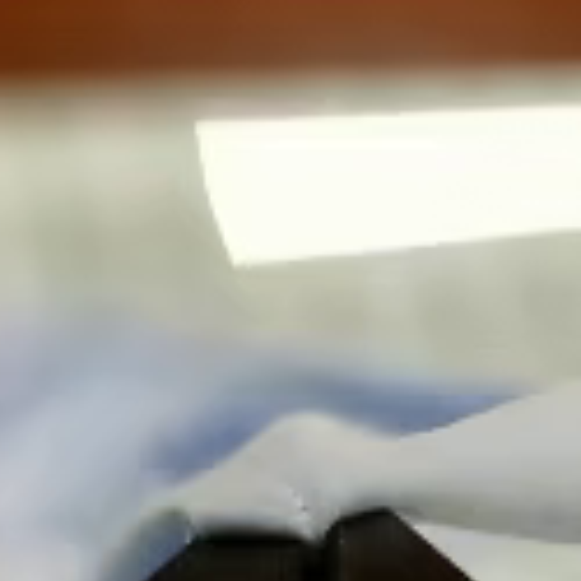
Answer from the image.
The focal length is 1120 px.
Pixel (81, 99) — depth? -> 75.8 centimetres
nearer the camera? pixel (127, 429) or pixel (504, 30) -> Pixel (127, 429)
How much further away from here is pixel (467, 6) than pixel (230, 360)? -> 17.8 centimetres
How far does pixel (527, 327) sit from pixel (127, 429)? -> 27.8 centimetres
